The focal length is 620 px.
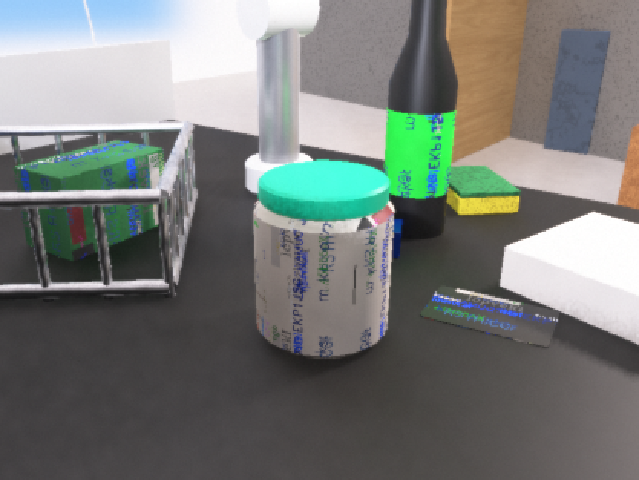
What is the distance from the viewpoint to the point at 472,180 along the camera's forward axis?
667 mm

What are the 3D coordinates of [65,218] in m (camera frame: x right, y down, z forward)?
(-0.215, -0.018, 0.505)

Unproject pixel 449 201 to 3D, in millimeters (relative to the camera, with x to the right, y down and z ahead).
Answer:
(136, -40, 660)

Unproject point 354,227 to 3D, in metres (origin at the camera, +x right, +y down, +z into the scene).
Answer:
(0.020, -0.007, 0.357)

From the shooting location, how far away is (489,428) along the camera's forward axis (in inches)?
13.19

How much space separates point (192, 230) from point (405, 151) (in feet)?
0.70

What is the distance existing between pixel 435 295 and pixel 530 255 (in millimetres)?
74

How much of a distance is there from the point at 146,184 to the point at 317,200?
0.28m

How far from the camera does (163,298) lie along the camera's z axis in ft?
1.52

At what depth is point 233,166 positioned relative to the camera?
2.630ft

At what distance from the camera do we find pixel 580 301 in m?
0.44

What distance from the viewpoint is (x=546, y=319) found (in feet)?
1.45

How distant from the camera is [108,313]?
0.44 meters

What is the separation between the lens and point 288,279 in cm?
36.9

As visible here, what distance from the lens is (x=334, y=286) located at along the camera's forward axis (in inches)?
14.40
